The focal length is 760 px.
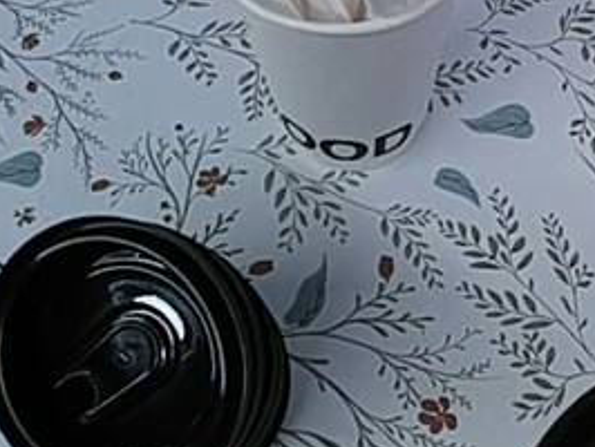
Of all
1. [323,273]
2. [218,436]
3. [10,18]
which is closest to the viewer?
[218,436]

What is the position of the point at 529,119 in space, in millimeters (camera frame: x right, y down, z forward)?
(104, -45, 330)

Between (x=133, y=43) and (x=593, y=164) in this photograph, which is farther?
(x=133, y=43)

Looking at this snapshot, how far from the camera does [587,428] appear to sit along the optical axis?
16.1 cm

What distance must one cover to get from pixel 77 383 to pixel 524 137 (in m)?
0.213

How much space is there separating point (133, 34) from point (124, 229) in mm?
180

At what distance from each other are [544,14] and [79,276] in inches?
10.08

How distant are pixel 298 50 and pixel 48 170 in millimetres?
157

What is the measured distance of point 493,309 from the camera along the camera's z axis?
0.293 m

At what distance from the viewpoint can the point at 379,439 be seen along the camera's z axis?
0.276 meters

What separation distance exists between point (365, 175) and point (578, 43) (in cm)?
12.7

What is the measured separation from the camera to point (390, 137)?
0.299 metres

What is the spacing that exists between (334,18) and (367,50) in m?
0.036

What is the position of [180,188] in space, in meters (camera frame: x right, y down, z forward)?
(-0.051, -0.015, 0.330)

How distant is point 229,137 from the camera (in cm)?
33.9

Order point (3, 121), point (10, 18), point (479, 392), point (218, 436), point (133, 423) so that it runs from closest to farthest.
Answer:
1. point (218, 436)
2. point (133, 423)
3. point (479, 392)
4. point (3, 121)
5. point (10, 18)

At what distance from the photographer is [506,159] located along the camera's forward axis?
322 millimetres

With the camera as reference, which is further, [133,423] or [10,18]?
[10,18]

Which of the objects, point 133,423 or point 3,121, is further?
point 3,121

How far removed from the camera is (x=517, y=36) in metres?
0.350

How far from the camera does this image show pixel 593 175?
314 millimetres

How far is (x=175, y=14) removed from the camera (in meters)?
0.375

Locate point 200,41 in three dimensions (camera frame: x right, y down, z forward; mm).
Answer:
(-48, -89, 366)
